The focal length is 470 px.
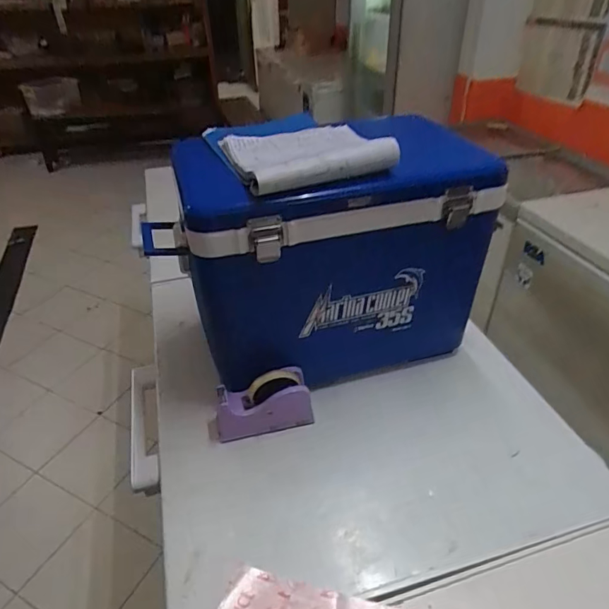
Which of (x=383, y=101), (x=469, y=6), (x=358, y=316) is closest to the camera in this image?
(x=358, y=316)

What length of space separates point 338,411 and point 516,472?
293mm

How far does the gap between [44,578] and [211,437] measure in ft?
3.76

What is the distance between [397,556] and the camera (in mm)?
631

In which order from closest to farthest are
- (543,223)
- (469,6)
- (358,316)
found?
(358,316)
(543,223)
(469,6)

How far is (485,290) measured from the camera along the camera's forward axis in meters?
1.74

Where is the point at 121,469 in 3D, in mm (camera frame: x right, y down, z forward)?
(-702, 631, 1814)

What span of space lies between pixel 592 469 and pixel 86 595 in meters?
1.46

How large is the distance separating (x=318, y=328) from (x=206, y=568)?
1.235 feet

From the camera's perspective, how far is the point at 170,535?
2.177ft

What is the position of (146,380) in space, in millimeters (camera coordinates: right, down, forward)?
(-310, 149, 932)

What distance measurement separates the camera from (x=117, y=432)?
6.478ft

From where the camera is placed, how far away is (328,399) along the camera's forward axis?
2.771ft

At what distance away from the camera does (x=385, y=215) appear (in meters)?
0.68

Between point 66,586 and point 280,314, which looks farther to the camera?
point 66,586

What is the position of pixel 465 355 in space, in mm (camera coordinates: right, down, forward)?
(306, 98, 903)

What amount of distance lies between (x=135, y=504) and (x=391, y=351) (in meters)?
1.27

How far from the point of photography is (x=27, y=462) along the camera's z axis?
1869 millimetres

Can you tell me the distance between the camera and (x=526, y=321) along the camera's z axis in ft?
5.16

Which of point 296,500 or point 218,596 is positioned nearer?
point 218,596

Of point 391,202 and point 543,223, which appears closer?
point 391,202

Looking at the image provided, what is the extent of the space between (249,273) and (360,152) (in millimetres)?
225

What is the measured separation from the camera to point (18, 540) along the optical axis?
1.57 meters
